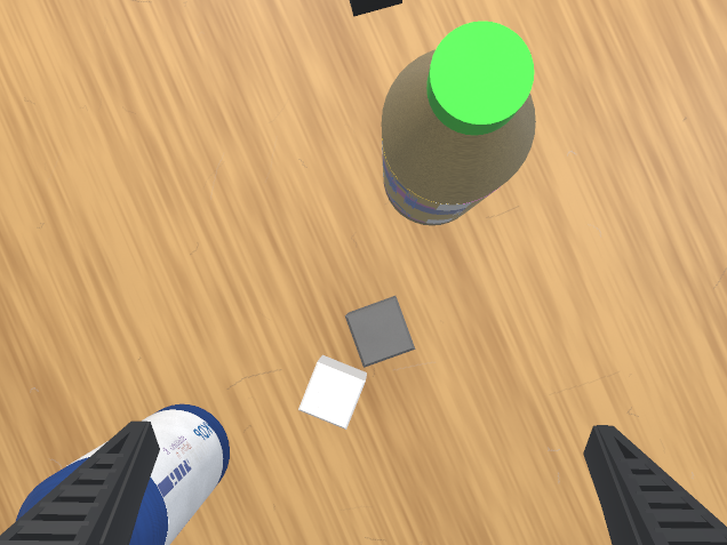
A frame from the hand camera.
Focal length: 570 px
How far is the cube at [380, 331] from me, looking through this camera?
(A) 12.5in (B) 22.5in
(A)
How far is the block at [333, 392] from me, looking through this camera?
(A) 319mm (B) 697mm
(A)
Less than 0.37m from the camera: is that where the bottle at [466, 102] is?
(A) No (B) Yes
(B)
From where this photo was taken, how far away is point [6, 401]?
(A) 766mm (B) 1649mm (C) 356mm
(C)
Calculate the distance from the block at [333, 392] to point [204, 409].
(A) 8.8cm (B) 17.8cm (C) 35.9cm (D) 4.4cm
(A)
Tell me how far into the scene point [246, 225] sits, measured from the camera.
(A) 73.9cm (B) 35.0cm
(B)
